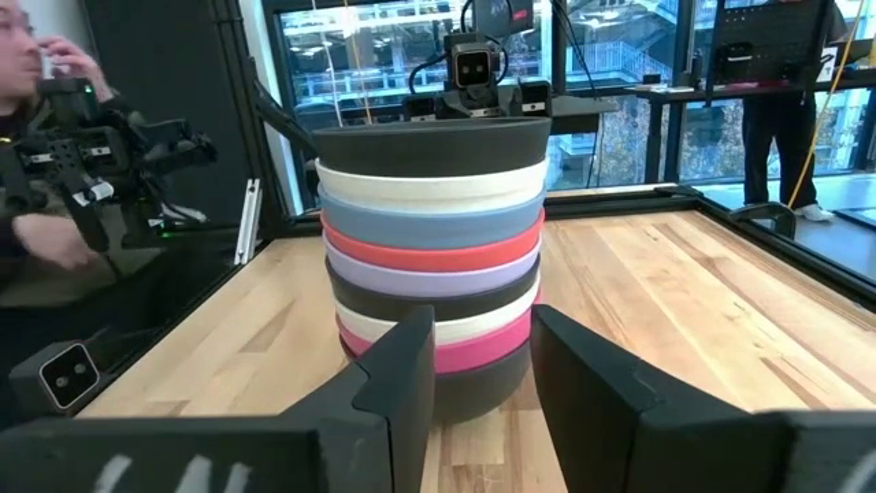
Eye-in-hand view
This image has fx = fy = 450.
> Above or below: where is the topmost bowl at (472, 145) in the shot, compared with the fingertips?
In the shot, the topmost bowl at (472, 145) is above the fingertips.
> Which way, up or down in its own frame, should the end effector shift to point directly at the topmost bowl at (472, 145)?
Shift up.
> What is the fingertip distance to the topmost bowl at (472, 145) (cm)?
That's about 13.5 cm.
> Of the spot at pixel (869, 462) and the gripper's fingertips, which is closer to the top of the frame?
The gripper's fingertips are closer to the top edge than the spot at pixel (869, 462).
